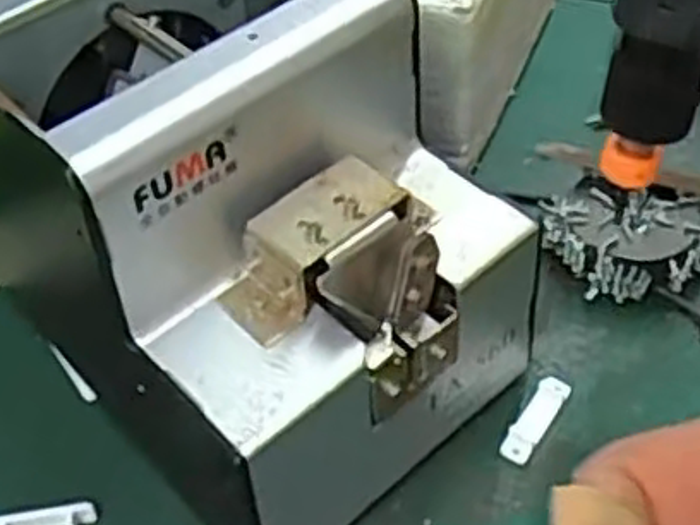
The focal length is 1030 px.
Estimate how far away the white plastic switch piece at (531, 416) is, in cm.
36.3
